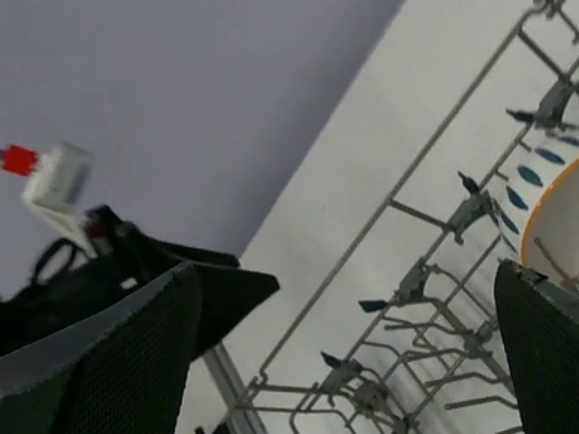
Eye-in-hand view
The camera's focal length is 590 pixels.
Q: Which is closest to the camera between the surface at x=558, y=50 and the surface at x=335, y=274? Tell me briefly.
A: The surface at x=558, y=50, I think.
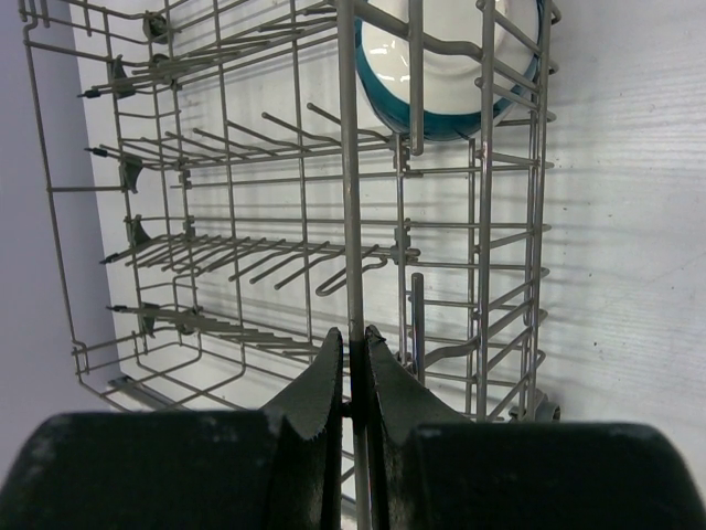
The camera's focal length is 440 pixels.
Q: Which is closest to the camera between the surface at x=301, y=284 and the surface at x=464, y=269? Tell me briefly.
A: The surface at x=464, y=269, I think.
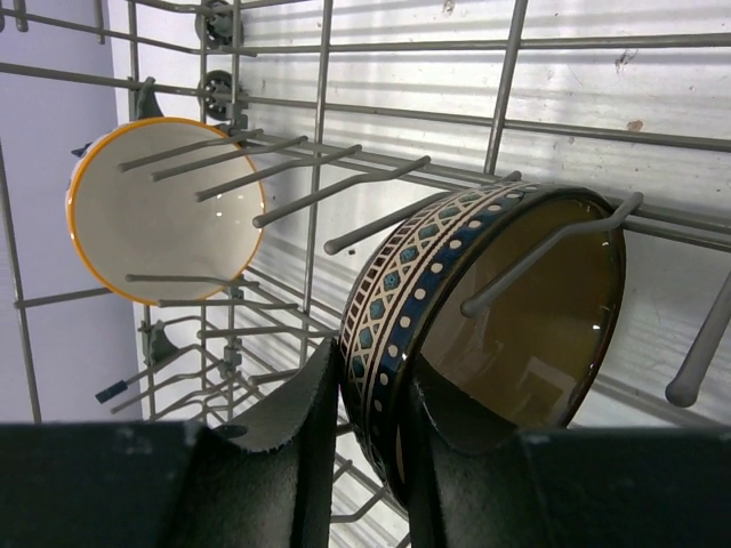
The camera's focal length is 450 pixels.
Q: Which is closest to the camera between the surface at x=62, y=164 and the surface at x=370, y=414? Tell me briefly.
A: The surface at x=370, y=414, I think.
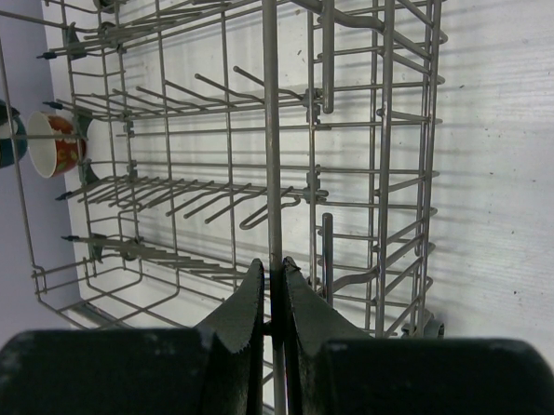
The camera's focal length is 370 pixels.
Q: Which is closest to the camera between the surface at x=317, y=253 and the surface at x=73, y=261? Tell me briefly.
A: The surface at x=317, y=253, I think.
